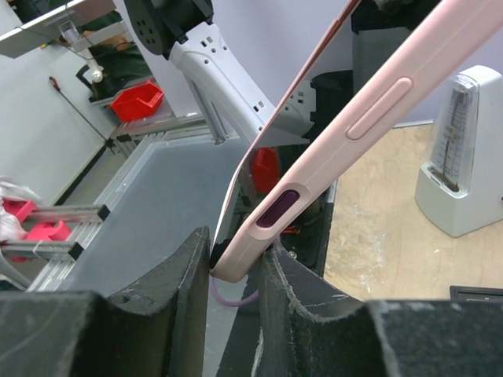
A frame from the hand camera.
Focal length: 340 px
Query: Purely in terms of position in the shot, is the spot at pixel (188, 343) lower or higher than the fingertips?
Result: lower
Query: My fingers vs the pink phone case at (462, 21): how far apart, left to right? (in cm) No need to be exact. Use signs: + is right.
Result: 4
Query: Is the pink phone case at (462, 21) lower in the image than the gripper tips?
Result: no
